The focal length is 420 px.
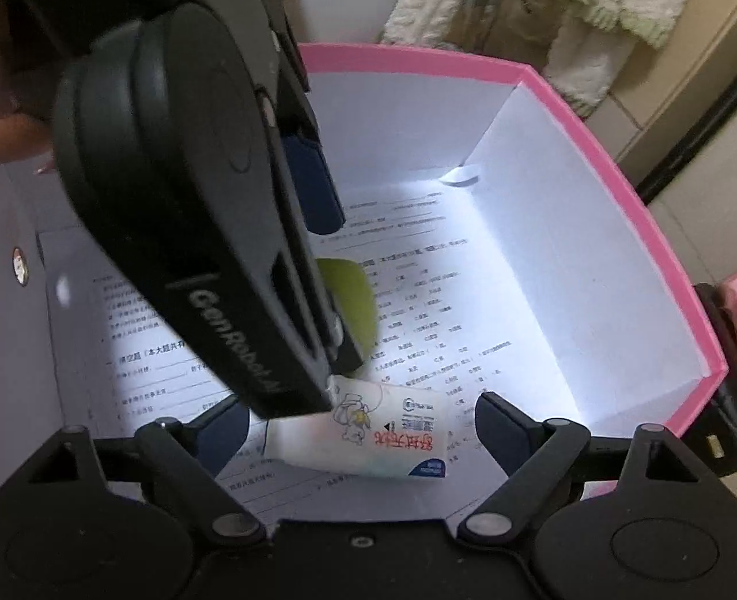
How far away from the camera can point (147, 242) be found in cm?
5.4

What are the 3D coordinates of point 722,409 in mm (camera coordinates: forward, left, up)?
(536, -614, -185)

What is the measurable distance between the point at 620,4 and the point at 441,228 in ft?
2.67

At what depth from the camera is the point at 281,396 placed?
0.10 metres

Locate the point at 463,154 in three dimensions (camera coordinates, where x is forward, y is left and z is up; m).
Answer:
(0.290, -0.068, 0.103)

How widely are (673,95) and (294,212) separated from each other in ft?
3.56

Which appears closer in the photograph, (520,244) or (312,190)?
(312,190)

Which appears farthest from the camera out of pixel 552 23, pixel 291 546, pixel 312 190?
pixel 552 23

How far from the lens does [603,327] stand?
0.737ft

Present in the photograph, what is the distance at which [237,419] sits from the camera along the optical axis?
0.394ft

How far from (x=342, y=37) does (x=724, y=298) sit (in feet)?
4.48

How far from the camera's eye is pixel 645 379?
0.20m

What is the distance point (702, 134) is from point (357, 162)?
2.684 ft

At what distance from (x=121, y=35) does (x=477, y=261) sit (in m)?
0.27

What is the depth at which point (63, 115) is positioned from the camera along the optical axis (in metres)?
0.04

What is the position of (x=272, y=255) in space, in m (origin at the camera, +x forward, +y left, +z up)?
(0.079, 0.018, 0.008)

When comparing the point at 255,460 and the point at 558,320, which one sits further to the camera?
the point at 558,320

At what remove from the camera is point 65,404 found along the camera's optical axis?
0.17 m

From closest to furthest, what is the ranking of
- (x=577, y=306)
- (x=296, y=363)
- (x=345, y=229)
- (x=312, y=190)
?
(x=296, y=363), (x=312, y=190), (x=577, y=306), (x=345, y=229)

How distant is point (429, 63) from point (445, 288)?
13.7 centimetres

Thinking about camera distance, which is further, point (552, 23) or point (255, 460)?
point (552, 23)

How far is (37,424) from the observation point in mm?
127

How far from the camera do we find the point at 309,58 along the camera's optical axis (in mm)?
172
